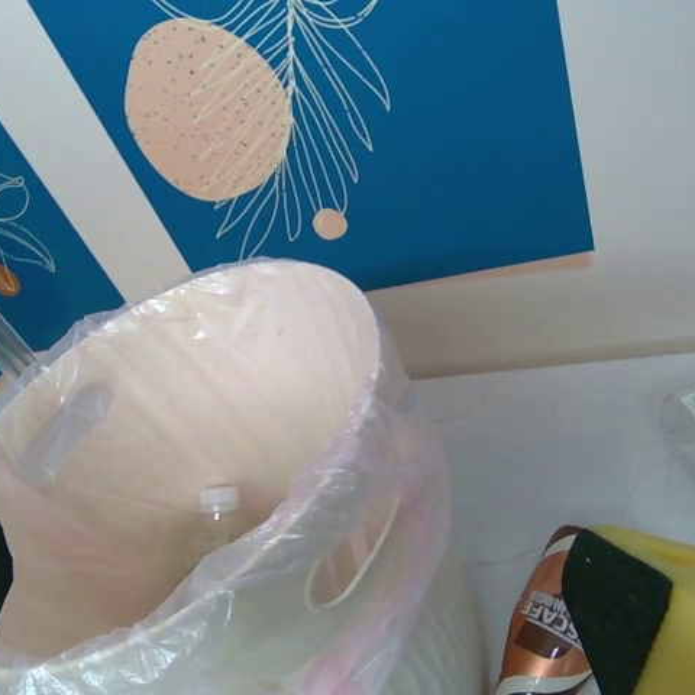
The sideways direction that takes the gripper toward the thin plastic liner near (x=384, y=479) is right.
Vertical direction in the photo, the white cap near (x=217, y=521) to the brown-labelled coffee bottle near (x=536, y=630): down.
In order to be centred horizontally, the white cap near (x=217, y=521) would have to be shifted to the right.
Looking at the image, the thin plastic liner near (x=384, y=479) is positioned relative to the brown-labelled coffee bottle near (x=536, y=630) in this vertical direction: up.
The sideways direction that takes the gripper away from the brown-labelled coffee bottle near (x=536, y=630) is left.
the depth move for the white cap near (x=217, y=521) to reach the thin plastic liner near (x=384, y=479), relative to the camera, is closer
